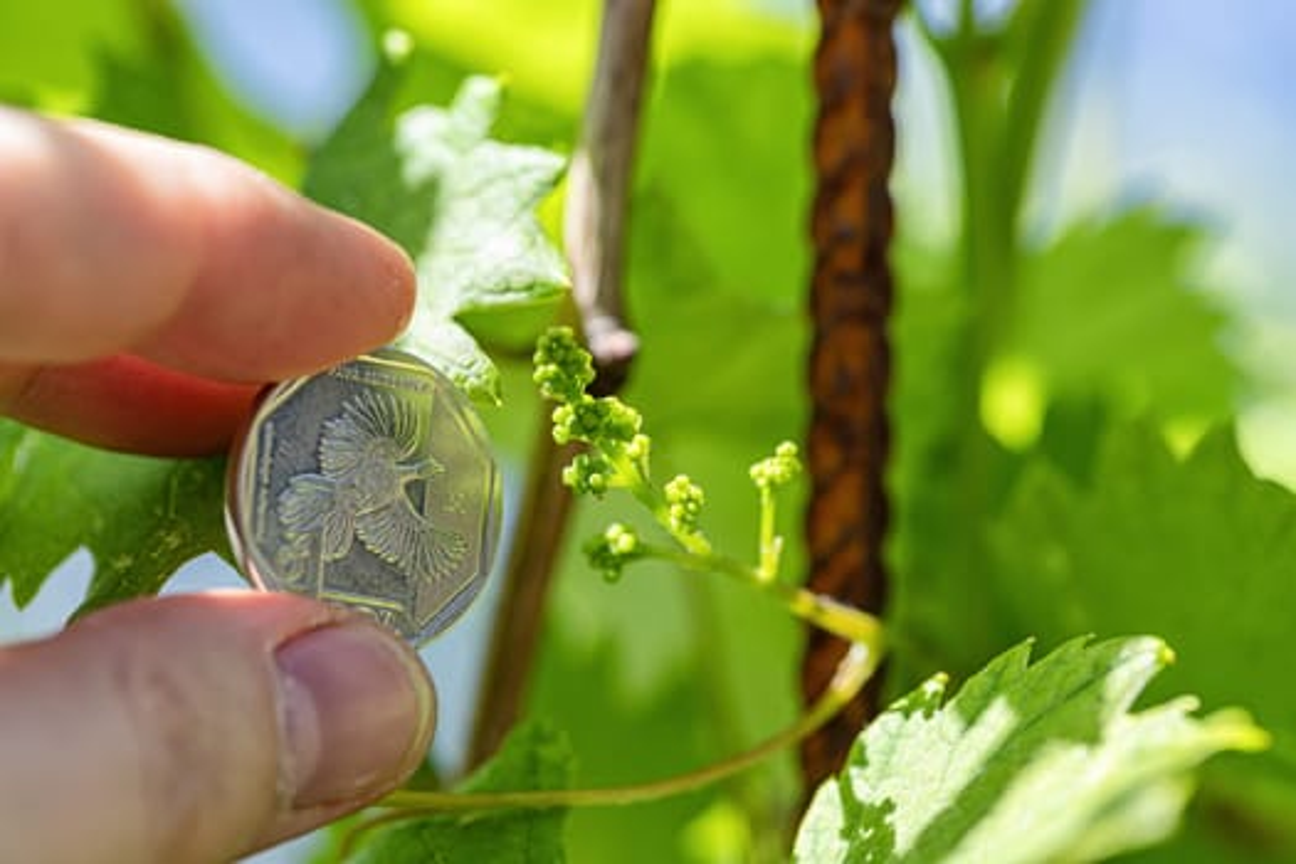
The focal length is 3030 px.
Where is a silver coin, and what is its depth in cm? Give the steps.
Pixel: (369, 492)
Edge pixels: (257, 408), (482, 581)
Span in the image = sqrt((482 - 257)^2 + (581 - 408)^2) = 284 px
Real span ≈ 2.4 cm
Distance from the camera = focal length * real span / span in the image = 3030 * 2.4 / 284 = 25.6 cm
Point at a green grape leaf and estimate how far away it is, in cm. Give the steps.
Pixel: (448, 213)
Edge pixels: (378, 72), (497, 401)
Span in the image = sqrt((497 - 378)^2 + (401 - 72)^2) = 350 px
Real span ≈ 3.4 cm
Distance from the camera = focal length * real span / span in the image = 3030 * 3.4 / 350 = 29.4 cm
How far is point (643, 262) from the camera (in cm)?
36.9
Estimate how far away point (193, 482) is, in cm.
28.1
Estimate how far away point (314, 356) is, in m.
0.247
